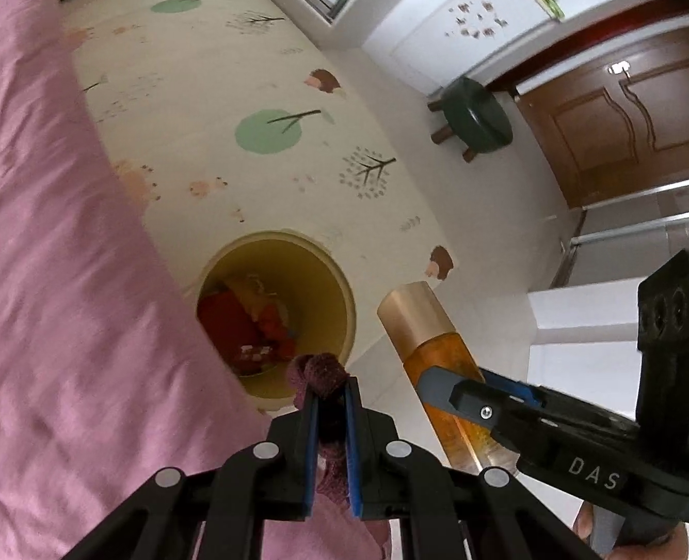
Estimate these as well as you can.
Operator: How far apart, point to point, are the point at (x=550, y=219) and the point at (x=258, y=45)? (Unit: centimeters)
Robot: Estimated: 185.3 centimeters.
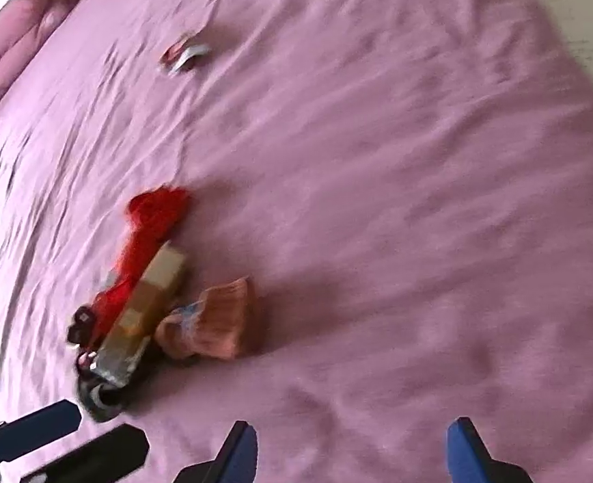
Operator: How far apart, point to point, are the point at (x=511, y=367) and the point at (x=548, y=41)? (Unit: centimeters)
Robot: Estimated: 27.5 centimeters.
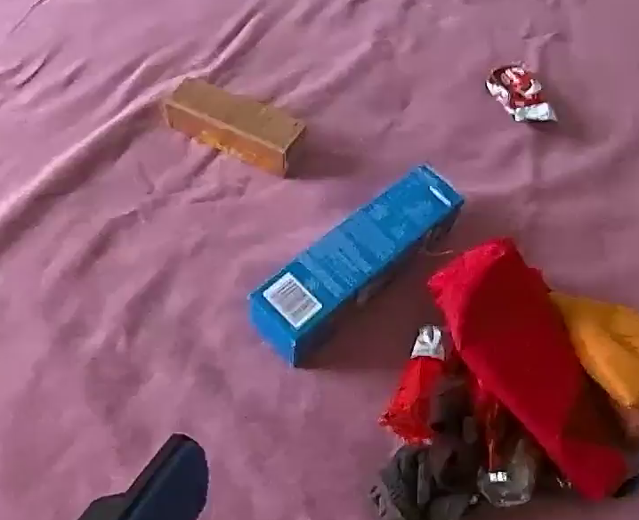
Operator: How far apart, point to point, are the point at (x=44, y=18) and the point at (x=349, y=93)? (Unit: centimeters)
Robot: Estimated: 39.2 centimeters.
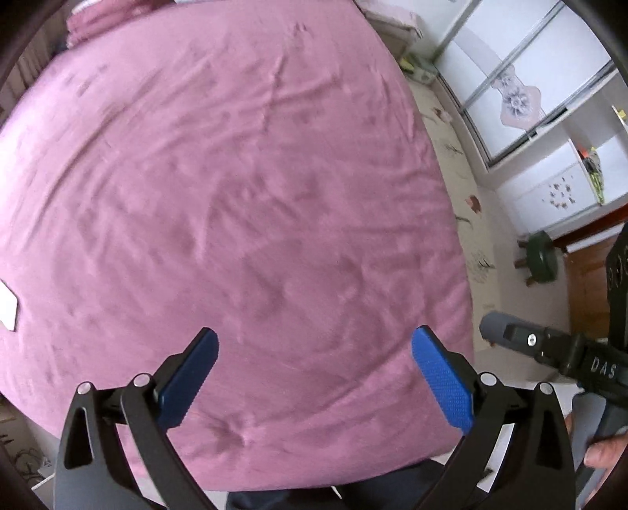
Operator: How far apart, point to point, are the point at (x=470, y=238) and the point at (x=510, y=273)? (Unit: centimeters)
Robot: Estimated: 44.2 centimeters.
